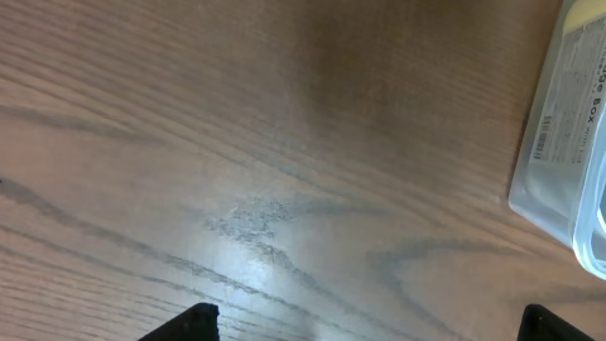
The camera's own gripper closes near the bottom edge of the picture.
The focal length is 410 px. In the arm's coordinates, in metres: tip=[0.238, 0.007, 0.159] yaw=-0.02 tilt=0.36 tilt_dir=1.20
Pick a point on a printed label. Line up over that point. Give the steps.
Printed label: pixel (577, 90)
Going straight down, the gripper lands at: (327, 202)
Offset right in the image ≈ 0.124 m
Offset up in the image ≈ 0.067 m
Image right, in the arm's axes = (cos(yaw), sin(yaw)) = (cos(-0.02), sin(-0.02)) = (1.000, -0.020)
Image up, in the arm's axes = (-sin(yaw), cos(yaw)) = (0.020, 1.000)
Move = offset right × image right + offset up × image up = 0.124 × (1.000, -0.020) + 0.067 × (0.020, 1.000) = (0.125, 0.065) m
Target = tip + move = (0.238, 0.007) + (0.125, 0.065) = (0.363, 0.072) m
Distance to move = √(0.125² + 0.065²) = 0.141 m
Already lined up (within 0.02 m)? 0.141 ≥ 0.02, so no
